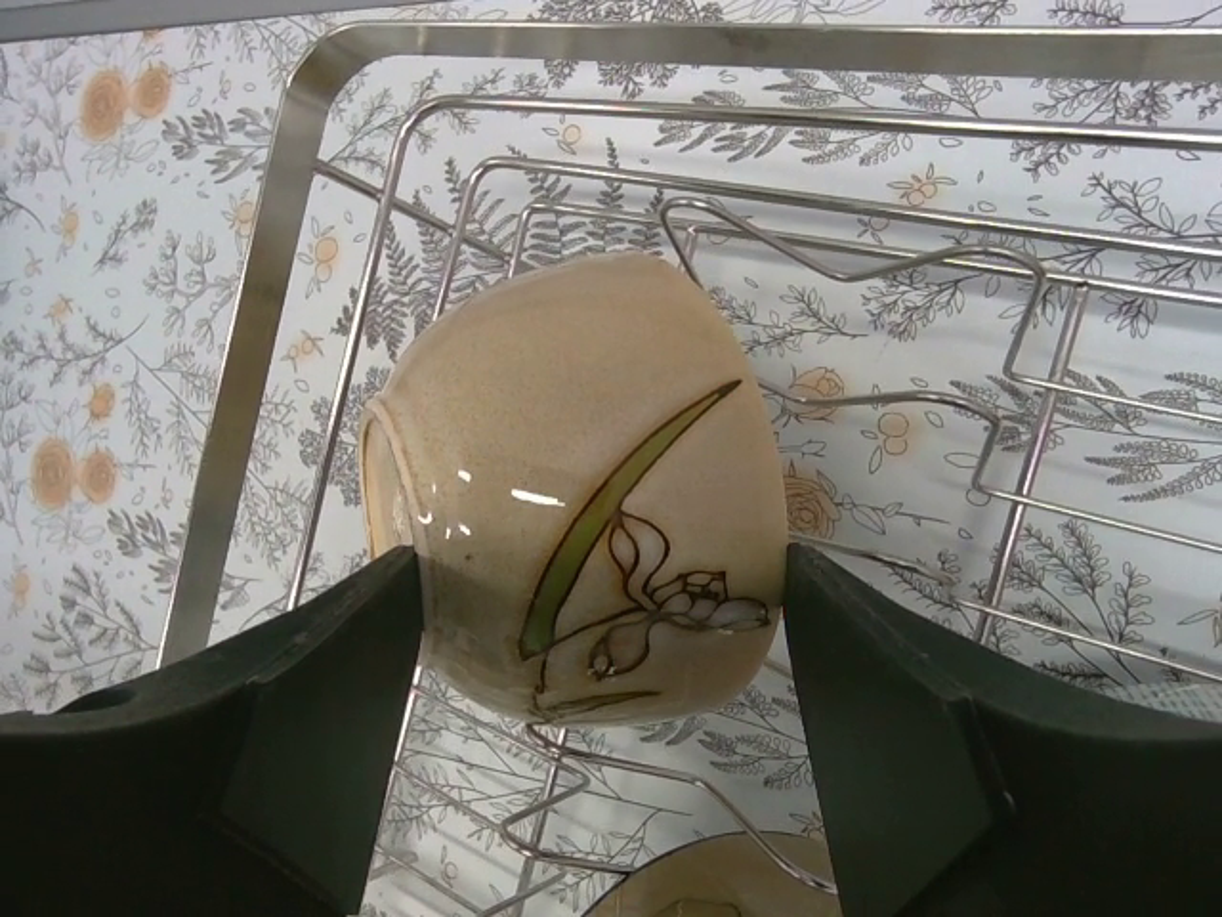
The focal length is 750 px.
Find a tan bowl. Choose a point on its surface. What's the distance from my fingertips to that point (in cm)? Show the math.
Where the fingertips would meet: at (604, 563), depth ≈ 14.9 cm
Tan bowl: at (566, 444), depth ≈ 13.5 cm
Forward = object depth − fingertip depth = 13.5 − 14.9 = -1.4 cm
Right of the fingertips ≈ -0.7 cm
Down from the fingertips ≈ -2.3 cm
Total distance = √(forward² + right² + down²) = √((-1.4)² + (-0.7)² + (-2.3)²) = 2.8 cm
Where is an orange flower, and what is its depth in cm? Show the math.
Position in the image: (104, 104)
Edges: (104, 71), (104, 140)
Size in pixels = 140 − 71 = 69 px
Physical size ≈ 3.8 cm
Depth = focal length × physical size ÷ size in pixels = 750 × 3.8 ÷ 69 = 41.3 cm
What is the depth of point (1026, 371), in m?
0.216
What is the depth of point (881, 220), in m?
0.235
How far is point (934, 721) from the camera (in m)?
0.077
